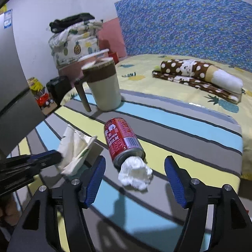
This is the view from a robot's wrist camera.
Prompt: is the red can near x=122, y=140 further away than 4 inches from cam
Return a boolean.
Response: true

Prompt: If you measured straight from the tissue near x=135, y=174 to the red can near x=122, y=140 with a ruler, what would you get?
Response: about 2.0 inches

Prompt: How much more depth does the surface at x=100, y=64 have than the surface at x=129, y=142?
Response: about 3.2 inches

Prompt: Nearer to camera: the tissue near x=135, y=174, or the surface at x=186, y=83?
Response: the tissue near x=135, y=174

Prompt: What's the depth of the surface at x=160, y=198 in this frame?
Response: about 5.5 inches

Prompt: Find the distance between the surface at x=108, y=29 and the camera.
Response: about 46.3 inches

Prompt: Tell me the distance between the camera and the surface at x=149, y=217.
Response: about 4.8 inches

